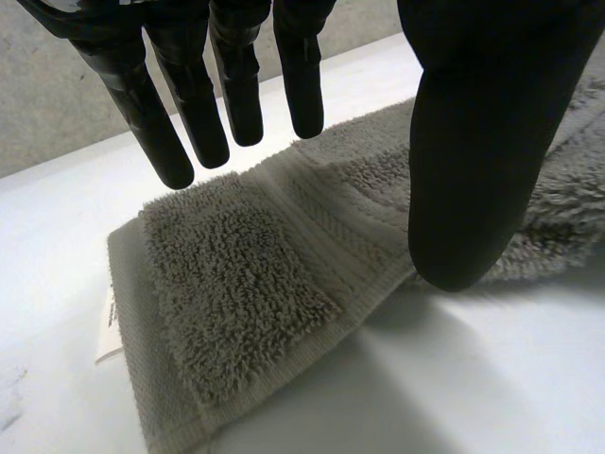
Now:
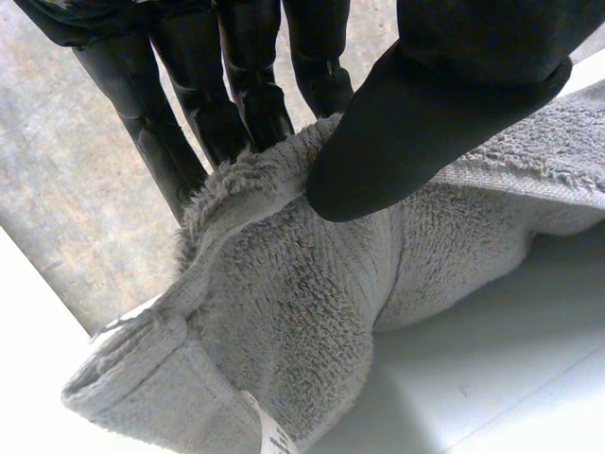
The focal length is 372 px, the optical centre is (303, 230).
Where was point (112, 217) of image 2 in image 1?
out of view
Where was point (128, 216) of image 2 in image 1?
out of view
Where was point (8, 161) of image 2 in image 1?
out of view
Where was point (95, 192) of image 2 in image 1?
out of view
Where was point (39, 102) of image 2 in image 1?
out of view
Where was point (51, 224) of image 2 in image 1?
out of view
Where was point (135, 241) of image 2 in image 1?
out of view
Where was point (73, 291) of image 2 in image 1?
out of view
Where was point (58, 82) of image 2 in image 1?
out of view
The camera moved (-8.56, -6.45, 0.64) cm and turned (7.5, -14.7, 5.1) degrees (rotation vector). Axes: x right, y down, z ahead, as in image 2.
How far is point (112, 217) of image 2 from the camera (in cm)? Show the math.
Same point in image 1: out of view, so can't triangulate
Estimated depth ≈ 64.4 cm
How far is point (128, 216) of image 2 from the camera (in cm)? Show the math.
Same point in image 1: out of view, so can't triangulate
Estimated depth ≈ 64.9 cm
